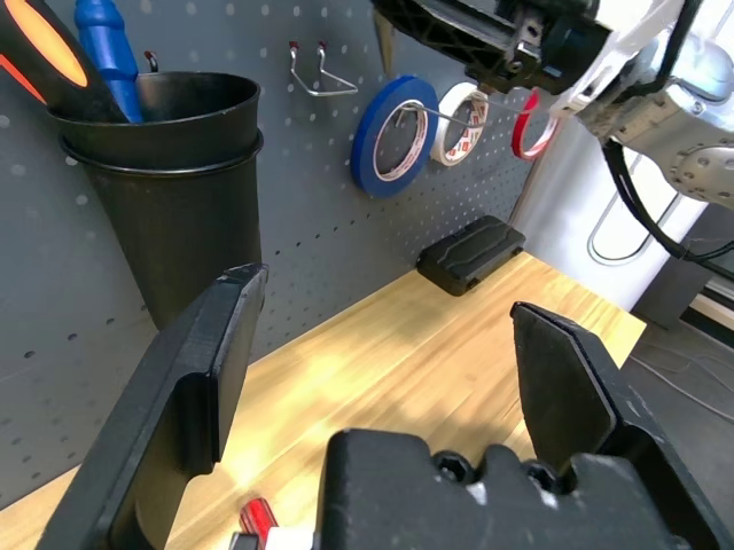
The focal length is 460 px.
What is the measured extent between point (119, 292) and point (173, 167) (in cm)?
16.6

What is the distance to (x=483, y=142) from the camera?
607 millimetres

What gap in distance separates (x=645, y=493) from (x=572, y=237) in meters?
1.074

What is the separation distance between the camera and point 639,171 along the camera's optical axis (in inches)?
34.25

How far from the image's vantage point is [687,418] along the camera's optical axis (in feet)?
4.603

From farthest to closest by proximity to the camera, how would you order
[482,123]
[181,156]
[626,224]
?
[626,224]
[482,123]
[181,156]

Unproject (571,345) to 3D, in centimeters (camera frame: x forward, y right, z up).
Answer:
(9.9, 4.6, -1.5)

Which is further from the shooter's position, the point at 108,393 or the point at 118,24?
the point at 108,393

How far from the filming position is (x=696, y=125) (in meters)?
0.241

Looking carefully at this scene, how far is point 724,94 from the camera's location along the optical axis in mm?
238

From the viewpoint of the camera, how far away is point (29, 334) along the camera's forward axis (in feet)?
0.874

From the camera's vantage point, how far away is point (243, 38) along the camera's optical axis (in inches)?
10.79

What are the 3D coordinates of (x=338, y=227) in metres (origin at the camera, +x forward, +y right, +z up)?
(0.451, -0.026, 0.050)

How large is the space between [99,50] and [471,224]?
62.0 cm

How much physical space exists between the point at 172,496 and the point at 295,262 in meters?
0.355

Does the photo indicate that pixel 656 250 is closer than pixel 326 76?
No

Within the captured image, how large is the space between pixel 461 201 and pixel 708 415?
53.05 inches

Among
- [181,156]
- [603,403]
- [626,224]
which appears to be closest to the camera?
[603,403]

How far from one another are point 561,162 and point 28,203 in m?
0.996

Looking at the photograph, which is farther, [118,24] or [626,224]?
[626,224]

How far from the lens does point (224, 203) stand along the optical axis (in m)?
0.194

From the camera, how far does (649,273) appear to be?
1.048 meters

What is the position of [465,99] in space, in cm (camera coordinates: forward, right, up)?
(47.3, 10.5, 18.7)
